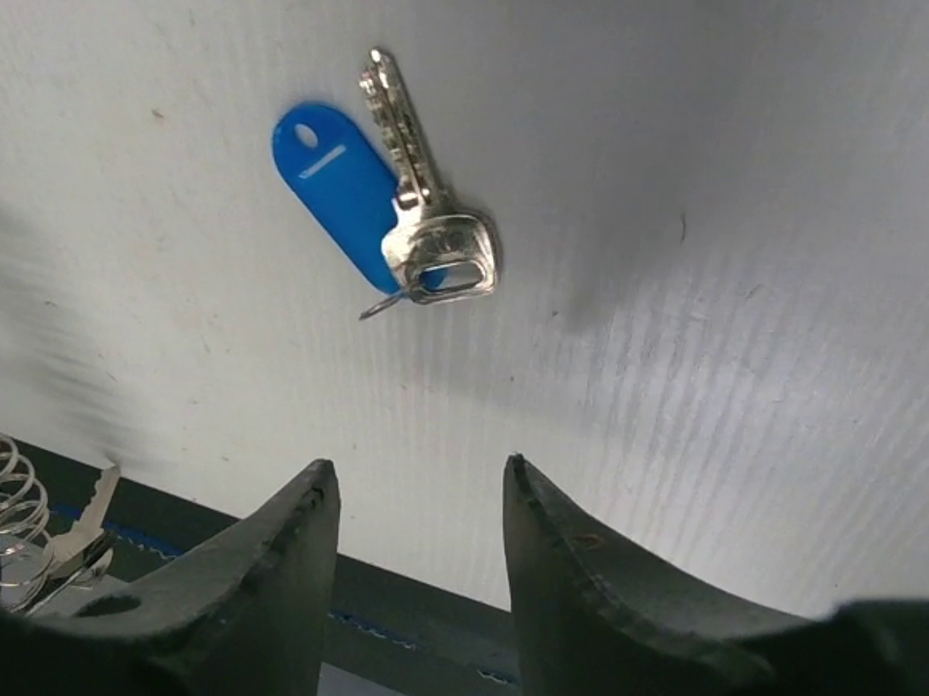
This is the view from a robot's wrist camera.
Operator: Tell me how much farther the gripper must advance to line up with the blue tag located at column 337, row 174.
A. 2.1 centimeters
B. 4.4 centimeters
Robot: B. 4.4 centimeters
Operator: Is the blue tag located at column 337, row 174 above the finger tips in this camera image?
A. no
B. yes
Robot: B. yes
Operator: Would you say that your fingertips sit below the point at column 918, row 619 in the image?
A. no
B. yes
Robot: A. no
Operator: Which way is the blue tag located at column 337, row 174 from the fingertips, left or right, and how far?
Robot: Left 1.7 centimeters.
